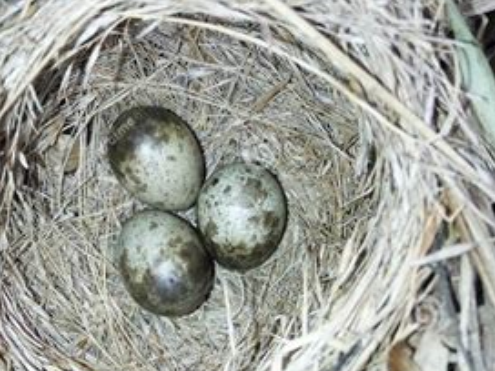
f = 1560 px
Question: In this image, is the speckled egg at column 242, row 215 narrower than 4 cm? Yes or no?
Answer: Yes

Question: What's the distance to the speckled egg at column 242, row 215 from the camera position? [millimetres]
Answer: Looks like 292 mm.

